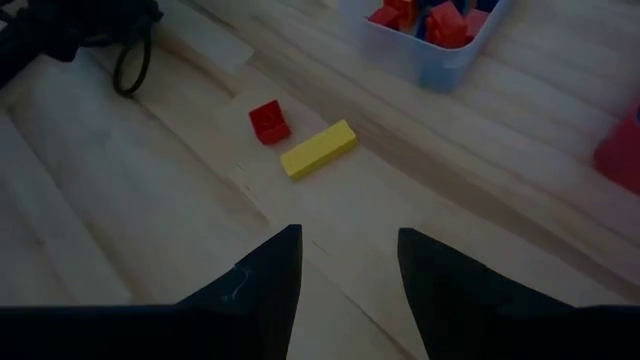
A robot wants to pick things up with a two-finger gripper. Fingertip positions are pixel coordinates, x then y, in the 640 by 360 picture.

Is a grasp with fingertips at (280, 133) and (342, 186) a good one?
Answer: No

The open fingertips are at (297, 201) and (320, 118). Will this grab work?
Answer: Yes

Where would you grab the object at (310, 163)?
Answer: [[309, 135], [331, 171]]

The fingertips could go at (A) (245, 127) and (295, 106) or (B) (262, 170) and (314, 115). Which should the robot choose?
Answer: A

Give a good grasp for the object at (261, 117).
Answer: [[250, 138], [296, 116]]

